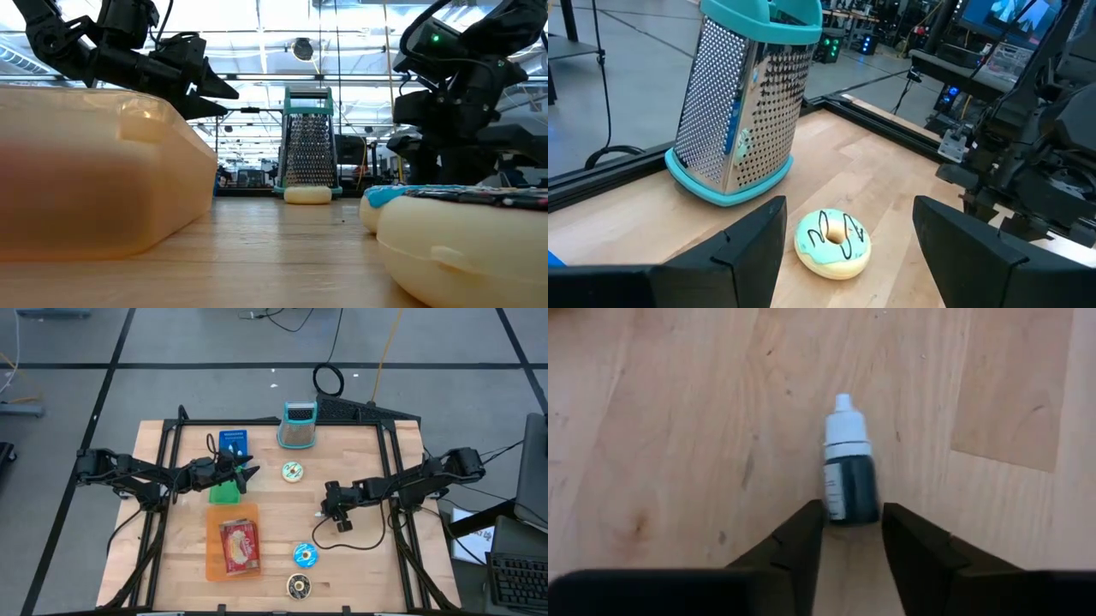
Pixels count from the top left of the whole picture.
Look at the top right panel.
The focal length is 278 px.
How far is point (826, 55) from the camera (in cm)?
484.2
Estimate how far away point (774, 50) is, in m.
0.243
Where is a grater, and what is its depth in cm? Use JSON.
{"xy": [746, 101], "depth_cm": 25.5}
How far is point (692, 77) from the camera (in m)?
0.270
